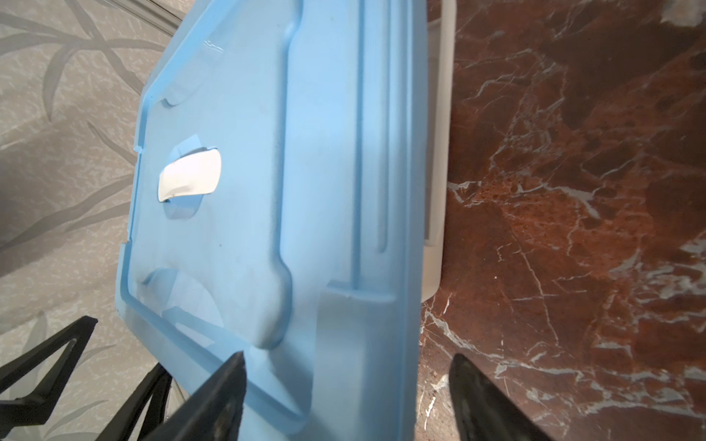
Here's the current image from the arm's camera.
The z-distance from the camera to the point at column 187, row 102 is 0.200 m.
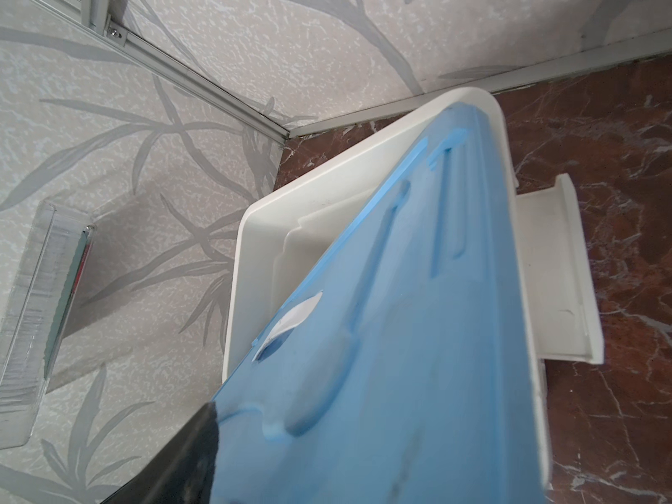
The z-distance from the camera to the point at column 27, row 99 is 0.443 m.
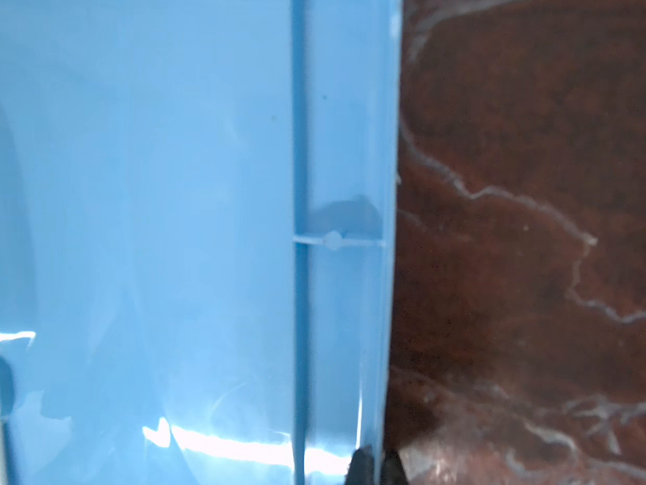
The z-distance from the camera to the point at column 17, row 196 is 0.109 m.
